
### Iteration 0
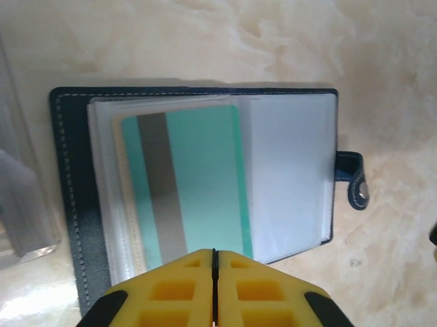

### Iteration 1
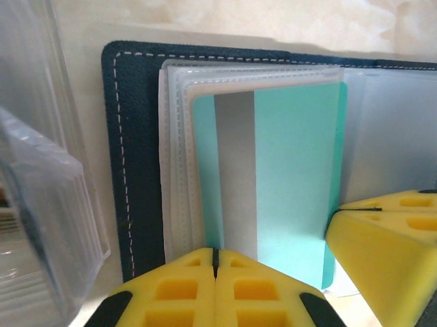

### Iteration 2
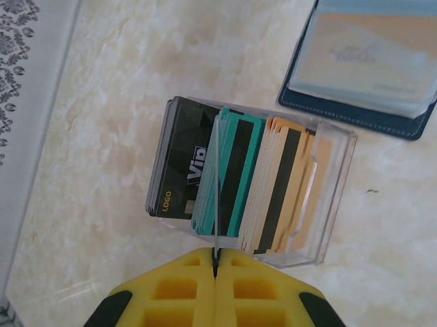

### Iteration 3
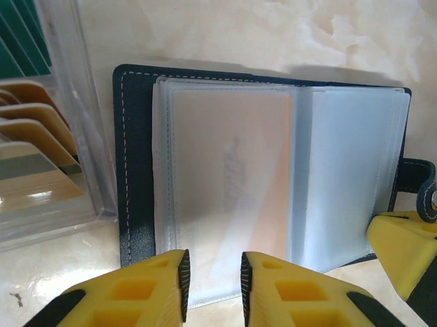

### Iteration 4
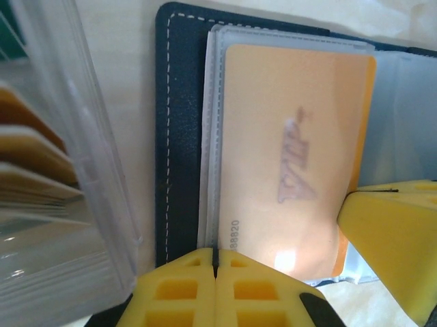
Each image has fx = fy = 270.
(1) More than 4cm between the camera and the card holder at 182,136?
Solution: Yes.
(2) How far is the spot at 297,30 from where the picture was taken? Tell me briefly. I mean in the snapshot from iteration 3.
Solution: About 13cm.
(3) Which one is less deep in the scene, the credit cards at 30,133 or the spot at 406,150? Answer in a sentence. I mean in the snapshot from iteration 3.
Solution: The credit cards at 30,133 are closer to the camera.
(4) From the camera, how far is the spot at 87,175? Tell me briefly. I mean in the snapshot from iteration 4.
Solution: 8cm.
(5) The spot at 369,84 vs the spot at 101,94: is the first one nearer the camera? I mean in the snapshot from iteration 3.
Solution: No.
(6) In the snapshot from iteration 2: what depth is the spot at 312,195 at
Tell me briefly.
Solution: Depth: 20cm.
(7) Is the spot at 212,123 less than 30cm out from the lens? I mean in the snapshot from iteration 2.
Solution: Yes.
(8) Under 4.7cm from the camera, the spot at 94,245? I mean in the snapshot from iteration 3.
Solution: No.
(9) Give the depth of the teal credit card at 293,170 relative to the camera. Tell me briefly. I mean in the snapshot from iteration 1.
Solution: Depth: 9cm.
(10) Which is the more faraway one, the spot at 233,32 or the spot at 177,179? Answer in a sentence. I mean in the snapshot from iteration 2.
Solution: The spot at 233,32 is farther.
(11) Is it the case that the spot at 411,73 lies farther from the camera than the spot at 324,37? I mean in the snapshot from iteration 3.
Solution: Yes.
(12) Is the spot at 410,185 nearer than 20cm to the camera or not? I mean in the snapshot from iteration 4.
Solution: Yes.
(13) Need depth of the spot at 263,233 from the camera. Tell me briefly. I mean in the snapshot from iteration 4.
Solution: Around 9cm.
